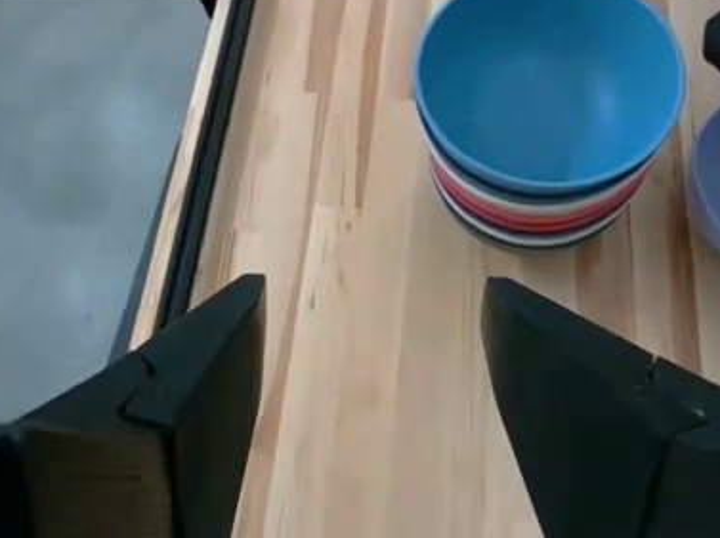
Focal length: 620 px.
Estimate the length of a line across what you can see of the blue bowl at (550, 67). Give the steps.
Actual span ~ 15.1 cm
Edges: (415, 81), (684, 81)
Apparent span = 684 - 415 = 269 px
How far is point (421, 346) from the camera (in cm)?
49.6
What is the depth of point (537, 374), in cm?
8.3
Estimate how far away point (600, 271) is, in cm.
49.7
